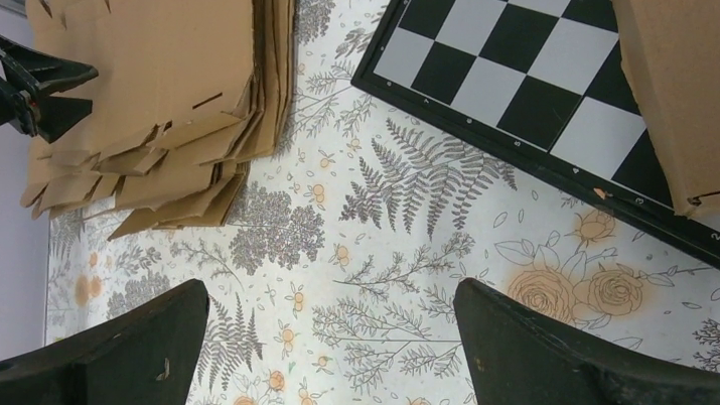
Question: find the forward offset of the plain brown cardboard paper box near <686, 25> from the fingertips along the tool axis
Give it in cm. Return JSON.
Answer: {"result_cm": 9.9}

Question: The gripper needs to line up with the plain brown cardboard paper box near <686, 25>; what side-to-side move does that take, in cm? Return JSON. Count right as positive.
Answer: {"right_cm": 14.7}

